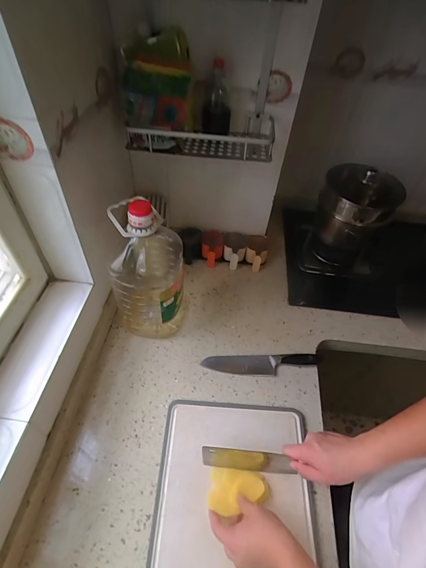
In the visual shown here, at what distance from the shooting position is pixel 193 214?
3.053 feet

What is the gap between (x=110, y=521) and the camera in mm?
549

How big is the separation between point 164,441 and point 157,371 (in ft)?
0.51

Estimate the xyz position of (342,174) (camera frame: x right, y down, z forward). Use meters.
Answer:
(0.343, -0.292, 0.833)

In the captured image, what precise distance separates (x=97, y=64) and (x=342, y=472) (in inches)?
34.00

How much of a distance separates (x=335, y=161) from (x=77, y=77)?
36.19 inches

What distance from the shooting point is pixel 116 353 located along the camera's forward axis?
751 millimetres

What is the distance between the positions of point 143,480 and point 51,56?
0.84 meters

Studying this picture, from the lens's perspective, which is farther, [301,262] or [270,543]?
[301,262]

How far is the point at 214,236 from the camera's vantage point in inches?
37.88

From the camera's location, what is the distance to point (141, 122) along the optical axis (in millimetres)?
629

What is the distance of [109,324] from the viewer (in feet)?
2.58

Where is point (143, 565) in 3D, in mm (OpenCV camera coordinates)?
(-114, 462, 514)

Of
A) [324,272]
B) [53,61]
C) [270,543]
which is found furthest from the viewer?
[324,272]

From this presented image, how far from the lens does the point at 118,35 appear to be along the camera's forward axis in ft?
1.99

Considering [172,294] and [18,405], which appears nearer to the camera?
[18,405]

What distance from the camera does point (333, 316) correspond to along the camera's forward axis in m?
0.84

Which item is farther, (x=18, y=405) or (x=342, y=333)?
(x=342, y=333)

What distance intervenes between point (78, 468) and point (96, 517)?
0.295 ft

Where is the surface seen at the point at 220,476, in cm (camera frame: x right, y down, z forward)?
(1.3, 35.9, 58.3)

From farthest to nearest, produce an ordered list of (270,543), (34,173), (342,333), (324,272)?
(324,272)
(342,333)
(34,173)
(270,543)

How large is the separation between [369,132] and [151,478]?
1.15 m

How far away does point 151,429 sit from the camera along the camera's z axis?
25.52 inches
